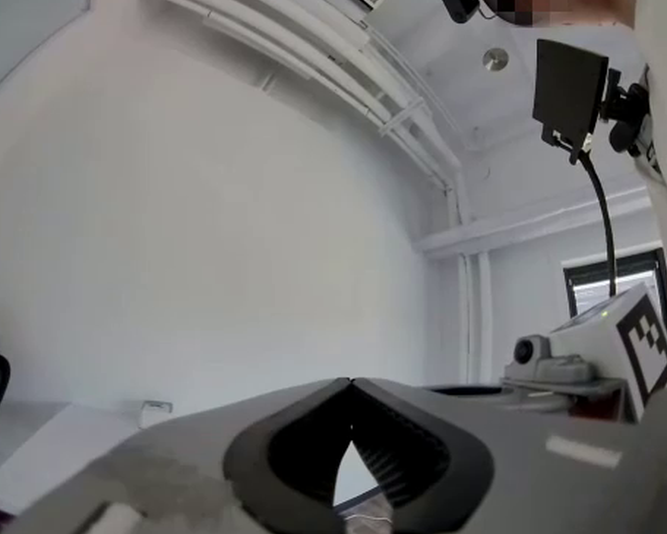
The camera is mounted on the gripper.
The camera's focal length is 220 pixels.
the depth at point (392,207) (meters)? -> 1.93 meters
the depth at point (280,207) (meters)? -> 1.26 meters
the depth at point (310,313) (meters)? -> 1.28 meters
the depth at point (404,255) (meters)? -> 1.91 meters
the depth at point (537,326) (meters)? -> 1.42 meters
the depth at point (473,281) (meters)? -> 1.86 meters
